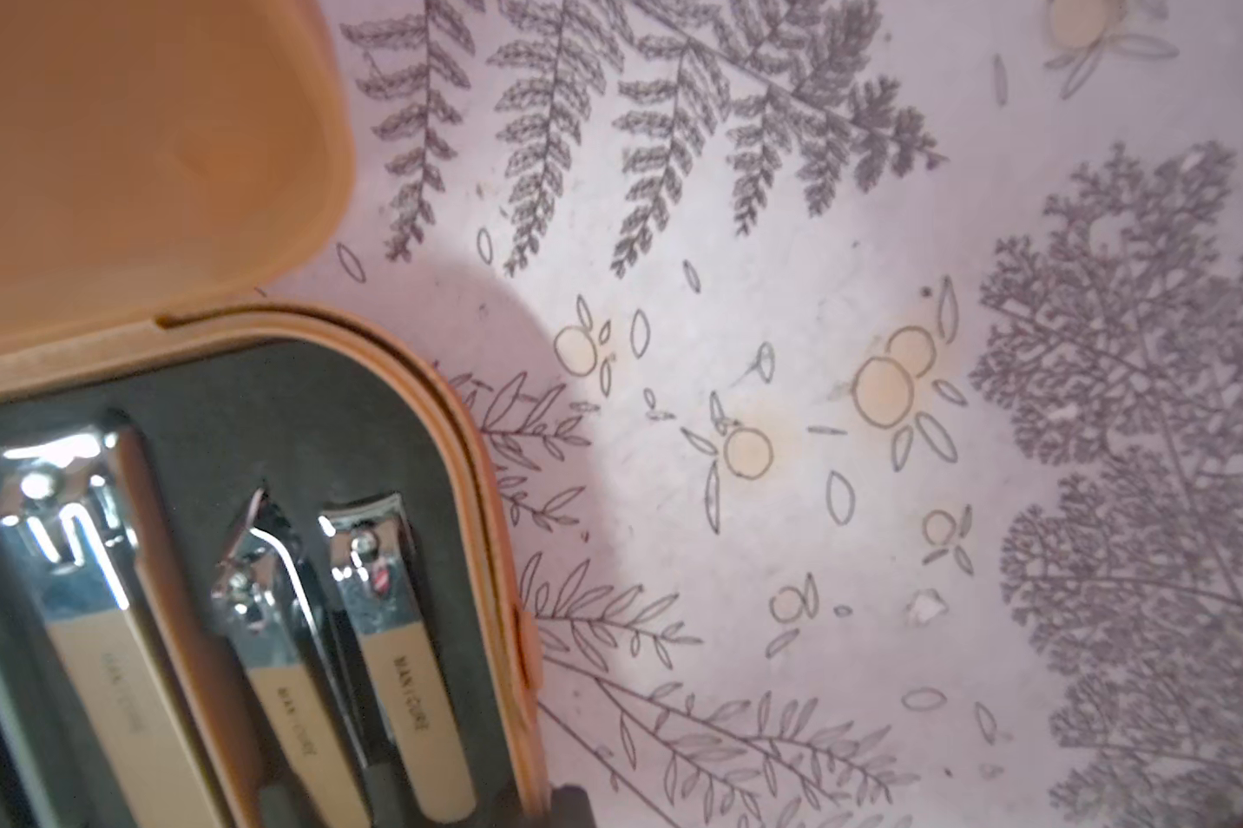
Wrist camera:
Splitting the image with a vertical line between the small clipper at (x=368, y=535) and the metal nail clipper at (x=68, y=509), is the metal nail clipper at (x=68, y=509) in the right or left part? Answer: left
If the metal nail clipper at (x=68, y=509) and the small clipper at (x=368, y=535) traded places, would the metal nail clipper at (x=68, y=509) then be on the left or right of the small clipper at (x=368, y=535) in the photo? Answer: right
